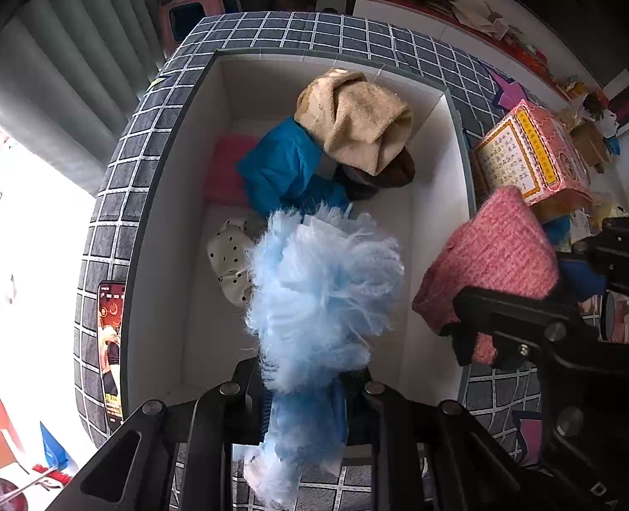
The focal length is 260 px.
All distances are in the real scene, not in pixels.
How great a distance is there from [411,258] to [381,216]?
0.162 ft

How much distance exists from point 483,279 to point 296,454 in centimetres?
9.4

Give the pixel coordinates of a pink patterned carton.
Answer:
(530,156)

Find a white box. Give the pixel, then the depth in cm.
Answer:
[160,282], 14.7 cm

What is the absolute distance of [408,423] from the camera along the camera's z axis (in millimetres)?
59

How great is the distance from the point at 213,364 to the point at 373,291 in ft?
0.61

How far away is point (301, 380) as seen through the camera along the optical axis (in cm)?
7.5

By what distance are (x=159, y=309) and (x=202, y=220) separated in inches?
3.79

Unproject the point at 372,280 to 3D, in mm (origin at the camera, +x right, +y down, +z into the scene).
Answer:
(15, 6, 66)

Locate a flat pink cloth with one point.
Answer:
(225, 169)

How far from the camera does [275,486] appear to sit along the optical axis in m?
0.07

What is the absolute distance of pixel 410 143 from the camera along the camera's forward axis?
0.26 metres

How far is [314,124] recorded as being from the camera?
0.17m

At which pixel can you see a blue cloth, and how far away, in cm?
(282,169), 16.7 cm

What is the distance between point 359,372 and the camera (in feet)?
0.28

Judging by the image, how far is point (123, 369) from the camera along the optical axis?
104 mm

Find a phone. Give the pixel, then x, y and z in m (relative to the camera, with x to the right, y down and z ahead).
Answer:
(111, 349), at (-0.190, 0.085, 0.175)

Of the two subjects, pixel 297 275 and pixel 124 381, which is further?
pixel 124 381

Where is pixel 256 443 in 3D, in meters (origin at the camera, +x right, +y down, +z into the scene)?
(-0.017, 0.057, 0.062)

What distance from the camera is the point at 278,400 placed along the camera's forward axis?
83 millimetres

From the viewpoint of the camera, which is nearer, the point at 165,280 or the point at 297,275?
the point at 297,275

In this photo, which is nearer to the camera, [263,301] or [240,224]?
[263,301]

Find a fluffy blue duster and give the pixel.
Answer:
[324, 291]
